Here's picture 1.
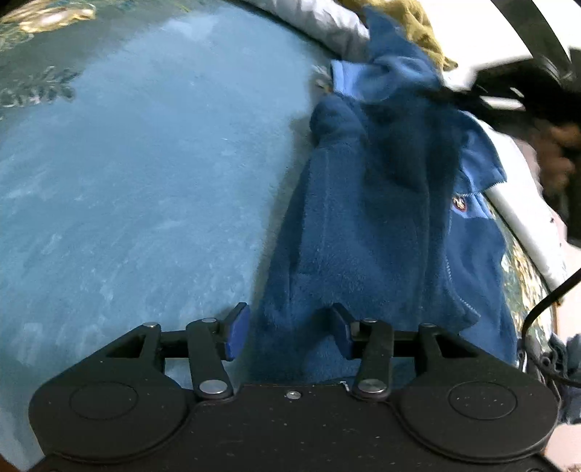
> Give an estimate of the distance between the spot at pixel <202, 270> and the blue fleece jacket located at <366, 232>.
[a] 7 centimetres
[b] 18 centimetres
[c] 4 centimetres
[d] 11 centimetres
d
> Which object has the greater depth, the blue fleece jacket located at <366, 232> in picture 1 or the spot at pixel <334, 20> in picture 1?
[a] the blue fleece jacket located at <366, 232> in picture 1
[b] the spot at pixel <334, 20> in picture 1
b
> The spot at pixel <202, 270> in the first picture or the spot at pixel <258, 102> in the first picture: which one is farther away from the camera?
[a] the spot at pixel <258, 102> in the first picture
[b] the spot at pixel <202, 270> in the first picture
a
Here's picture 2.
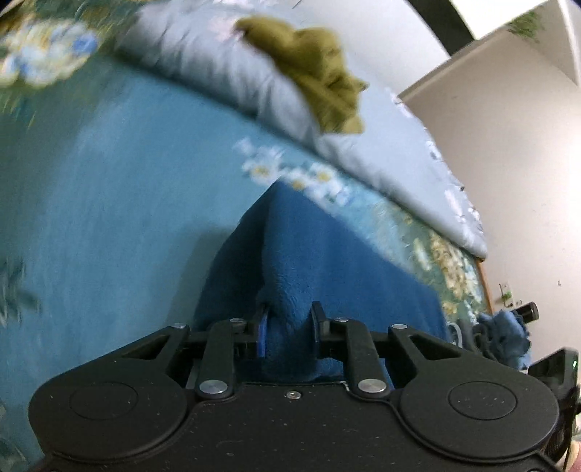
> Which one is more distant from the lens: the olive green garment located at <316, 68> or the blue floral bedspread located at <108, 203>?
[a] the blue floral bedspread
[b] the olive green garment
b
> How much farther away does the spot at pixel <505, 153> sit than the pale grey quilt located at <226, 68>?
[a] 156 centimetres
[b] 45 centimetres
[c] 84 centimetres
a
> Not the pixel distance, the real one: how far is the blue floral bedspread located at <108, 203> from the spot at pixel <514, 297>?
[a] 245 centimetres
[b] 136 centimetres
a
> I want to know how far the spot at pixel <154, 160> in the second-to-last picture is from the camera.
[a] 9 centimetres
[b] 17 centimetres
b
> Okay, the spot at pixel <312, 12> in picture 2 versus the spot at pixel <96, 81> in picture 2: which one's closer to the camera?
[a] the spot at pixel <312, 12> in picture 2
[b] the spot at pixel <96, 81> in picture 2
b
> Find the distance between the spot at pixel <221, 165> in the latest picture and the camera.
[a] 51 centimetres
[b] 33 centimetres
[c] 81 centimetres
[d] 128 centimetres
b
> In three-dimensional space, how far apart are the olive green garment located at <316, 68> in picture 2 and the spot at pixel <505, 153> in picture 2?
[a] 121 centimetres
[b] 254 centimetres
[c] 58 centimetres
b
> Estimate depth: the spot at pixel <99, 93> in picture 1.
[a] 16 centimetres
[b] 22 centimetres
a
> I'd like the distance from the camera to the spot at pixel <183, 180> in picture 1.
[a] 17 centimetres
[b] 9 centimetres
a
